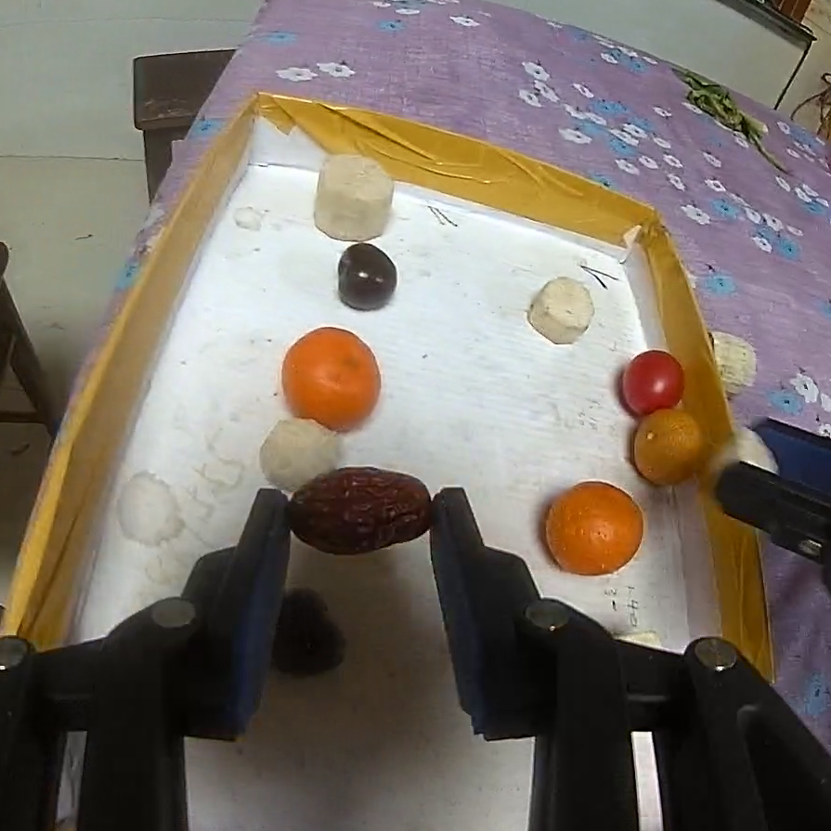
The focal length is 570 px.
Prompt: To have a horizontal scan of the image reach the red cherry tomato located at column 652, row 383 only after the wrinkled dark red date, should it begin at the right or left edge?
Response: Left

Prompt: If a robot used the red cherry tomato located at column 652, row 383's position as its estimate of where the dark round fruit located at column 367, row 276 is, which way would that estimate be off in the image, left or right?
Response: Right

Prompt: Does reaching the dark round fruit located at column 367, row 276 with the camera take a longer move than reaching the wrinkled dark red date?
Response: Yes

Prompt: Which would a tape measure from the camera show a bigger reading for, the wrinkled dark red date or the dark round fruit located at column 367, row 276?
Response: The dark round fruit

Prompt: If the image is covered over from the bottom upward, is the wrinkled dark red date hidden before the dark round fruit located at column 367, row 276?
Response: Yes

